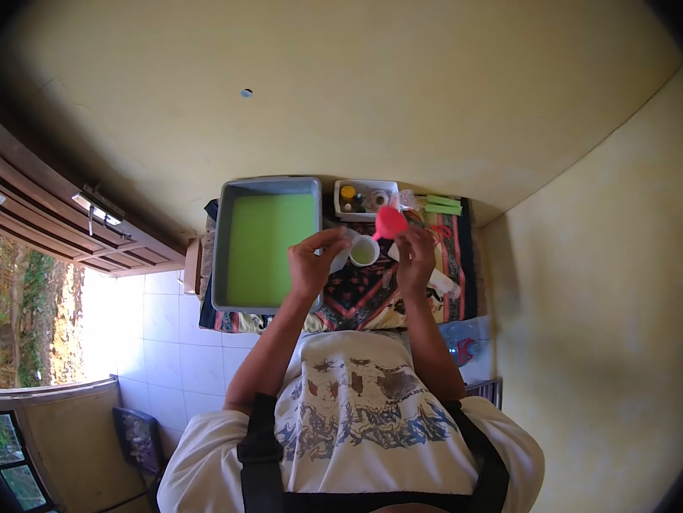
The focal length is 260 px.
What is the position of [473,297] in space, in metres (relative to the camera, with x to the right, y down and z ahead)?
(0.474, 0.147, 0.853)

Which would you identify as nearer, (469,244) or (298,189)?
(298,189)

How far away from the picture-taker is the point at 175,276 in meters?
1.435

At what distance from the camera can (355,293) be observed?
2.681ft

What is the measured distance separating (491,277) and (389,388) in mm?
1119

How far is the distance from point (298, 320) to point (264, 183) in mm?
493

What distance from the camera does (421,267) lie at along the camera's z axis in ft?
1.692

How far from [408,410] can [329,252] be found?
27.9 centimetres

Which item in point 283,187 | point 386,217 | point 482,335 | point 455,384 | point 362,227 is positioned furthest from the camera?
point 482,335

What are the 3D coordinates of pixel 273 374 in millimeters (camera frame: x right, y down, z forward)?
(-119, 205, 414)

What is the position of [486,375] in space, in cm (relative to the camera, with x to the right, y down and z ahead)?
(76.4, 62.2, 112.8)

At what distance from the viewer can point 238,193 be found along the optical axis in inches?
30.57

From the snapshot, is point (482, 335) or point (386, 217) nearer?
point (386, 217)

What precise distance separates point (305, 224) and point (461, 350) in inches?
33.09

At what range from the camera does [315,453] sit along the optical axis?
0.696 ft

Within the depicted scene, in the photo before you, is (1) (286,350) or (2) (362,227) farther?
(2) (362,227)

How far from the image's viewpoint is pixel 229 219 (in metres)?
0.772

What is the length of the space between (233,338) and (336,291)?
899 mm

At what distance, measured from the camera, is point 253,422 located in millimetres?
279

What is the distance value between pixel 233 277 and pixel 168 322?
3.287ft

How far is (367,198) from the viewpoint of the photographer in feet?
2.803

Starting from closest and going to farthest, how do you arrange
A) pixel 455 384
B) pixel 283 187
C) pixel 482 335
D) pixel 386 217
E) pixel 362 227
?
pixel 455 384 → pixel 386 217 → pixel 283 187 → pixel 362 227 → pixel 482 335

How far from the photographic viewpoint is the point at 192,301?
141.7cm
